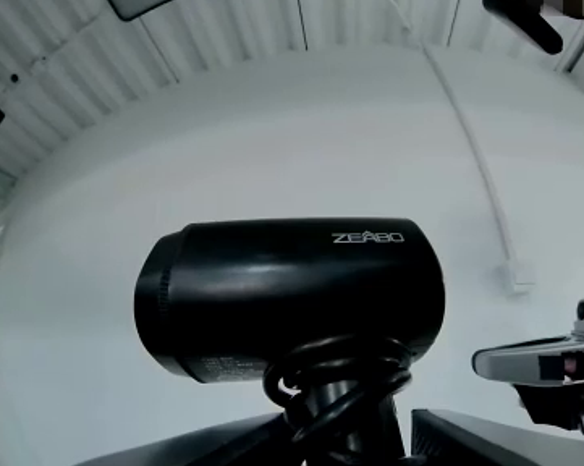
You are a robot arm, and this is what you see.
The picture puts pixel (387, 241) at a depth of 0.10 m.
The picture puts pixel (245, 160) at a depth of 0.86 m.
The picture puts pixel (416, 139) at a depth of 0.73 m.
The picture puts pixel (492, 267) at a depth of 0.49 m.
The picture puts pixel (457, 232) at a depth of 0.56 m.
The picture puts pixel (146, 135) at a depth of 1.12 m.
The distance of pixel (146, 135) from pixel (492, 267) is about 1.46 m.
